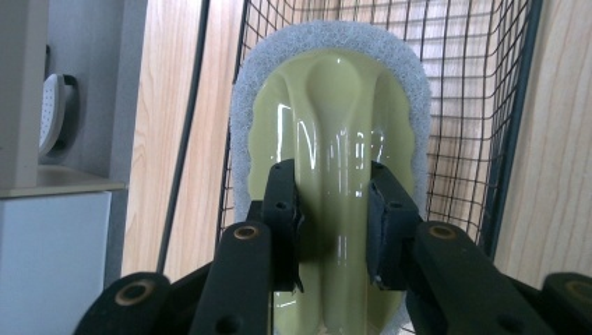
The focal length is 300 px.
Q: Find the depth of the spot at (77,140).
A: About 153.3 cm
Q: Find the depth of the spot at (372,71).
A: About 9.2 cm
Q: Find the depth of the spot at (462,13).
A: About 19.5 cm
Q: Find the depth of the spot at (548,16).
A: About 17.6 cm
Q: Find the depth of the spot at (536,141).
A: About 17.9 cm
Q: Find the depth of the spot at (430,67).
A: About 20.4 cm
